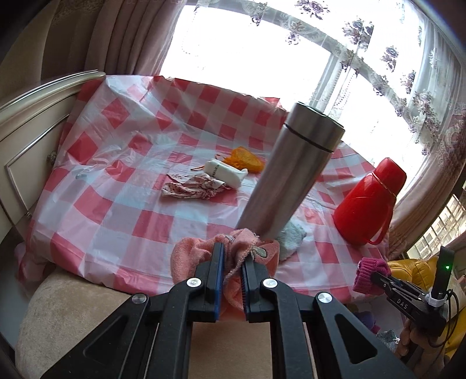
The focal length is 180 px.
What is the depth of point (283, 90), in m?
0.610
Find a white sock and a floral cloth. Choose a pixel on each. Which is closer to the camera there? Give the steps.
White sock: pixel (227, 172), depth ≈ 36.8 cm
Floral cloth: pixel (192, 187), depth ≈ 33.2 cm
Comparison: 33.2 < 36.8
Answer: floral cloth
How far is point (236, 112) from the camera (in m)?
0.579
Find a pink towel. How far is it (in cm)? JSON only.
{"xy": [198, 256], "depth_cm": 11.1}
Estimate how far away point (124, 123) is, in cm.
32.7
